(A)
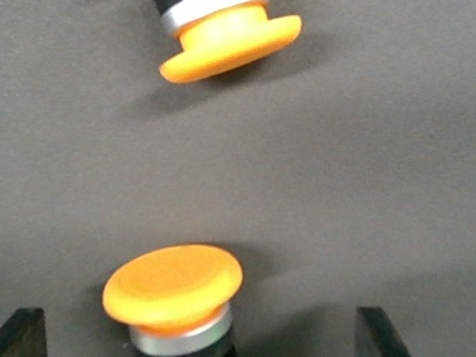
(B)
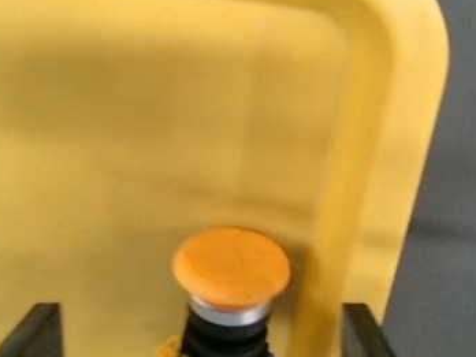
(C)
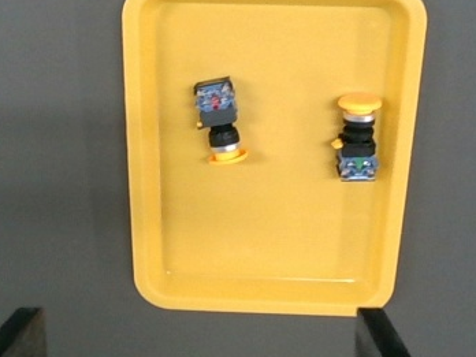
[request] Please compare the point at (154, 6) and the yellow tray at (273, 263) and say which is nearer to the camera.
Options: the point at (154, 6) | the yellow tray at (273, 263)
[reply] the point at (154, 6)
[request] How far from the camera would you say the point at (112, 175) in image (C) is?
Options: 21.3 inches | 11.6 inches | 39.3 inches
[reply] 21.3 inches
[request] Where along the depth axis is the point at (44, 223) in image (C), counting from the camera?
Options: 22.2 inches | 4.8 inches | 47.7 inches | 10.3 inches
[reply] 22.2 inches
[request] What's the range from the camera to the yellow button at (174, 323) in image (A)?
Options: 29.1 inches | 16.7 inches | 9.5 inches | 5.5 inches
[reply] 5.5 inches
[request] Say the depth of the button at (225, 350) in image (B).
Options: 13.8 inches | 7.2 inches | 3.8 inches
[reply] 7.2 inches
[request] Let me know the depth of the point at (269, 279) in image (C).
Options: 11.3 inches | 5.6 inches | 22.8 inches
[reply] 22.8 inches
